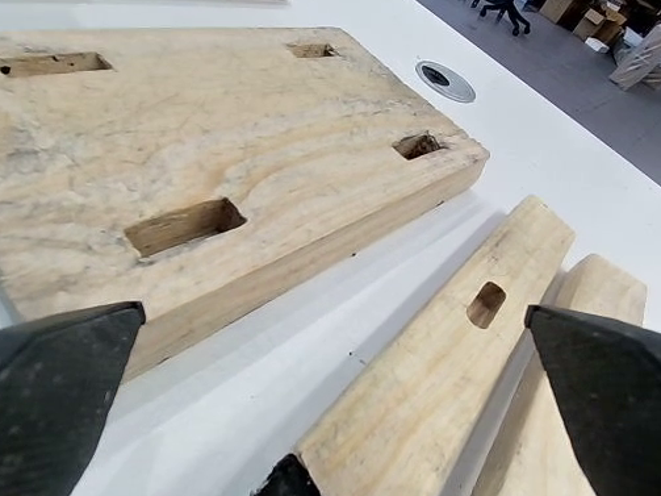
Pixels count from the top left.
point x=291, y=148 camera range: 17.1 centimeters
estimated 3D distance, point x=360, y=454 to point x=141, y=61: 17.3 centimeters
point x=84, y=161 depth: 12.9 centimeters
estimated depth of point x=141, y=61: 17.5 centimeters
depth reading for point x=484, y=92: 37.5 centimeters
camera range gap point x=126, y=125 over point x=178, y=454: 4.5 centimeters
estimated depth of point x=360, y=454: 9.9 centimeters
